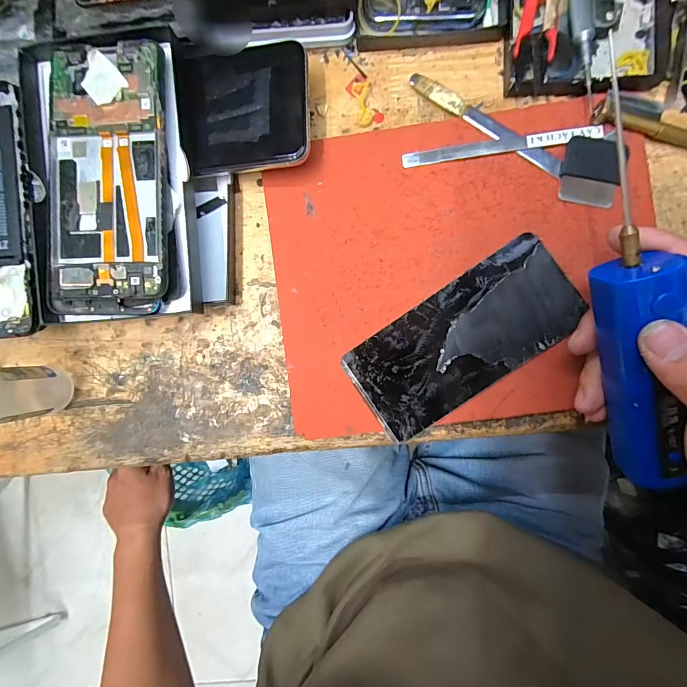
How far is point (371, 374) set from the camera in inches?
9.87

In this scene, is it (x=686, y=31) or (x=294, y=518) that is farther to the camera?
(x=294, y=518)

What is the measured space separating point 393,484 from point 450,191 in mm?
306

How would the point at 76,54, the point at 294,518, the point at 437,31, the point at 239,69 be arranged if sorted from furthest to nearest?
1. the point at 294,518
2. the point at 239,69
3. the point at 437,31
4. the point at 76,54

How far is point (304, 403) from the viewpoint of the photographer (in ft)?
0.836

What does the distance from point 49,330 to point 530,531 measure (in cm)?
47.6

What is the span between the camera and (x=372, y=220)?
0.254m

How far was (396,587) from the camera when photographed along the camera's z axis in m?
0.325

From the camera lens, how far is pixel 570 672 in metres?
0.244

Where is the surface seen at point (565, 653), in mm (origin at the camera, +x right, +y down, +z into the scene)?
(152, 212, 255)

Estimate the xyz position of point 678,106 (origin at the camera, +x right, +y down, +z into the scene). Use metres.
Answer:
(0.222, -0.158, 0.247)

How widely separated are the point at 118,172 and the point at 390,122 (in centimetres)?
18.1

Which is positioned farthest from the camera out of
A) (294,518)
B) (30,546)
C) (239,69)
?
(30,546)

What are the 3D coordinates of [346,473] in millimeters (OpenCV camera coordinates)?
(3, 130, 374)

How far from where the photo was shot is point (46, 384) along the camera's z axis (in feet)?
0.863

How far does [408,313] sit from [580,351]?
10.3cm

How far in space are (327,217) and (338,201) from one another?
13 mm

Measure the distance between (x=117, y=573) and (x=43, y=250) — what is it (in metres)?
0.354

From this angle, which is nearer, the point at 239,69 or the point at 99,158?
the point at 99,158

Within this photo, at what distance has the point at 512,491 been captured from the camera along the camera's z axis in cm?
40.6

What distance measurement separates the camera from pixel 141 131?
0.228 metres

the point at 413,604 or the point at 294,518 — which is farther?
the point at 294,518

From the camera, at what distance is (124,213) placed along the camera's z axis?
23.2 cm
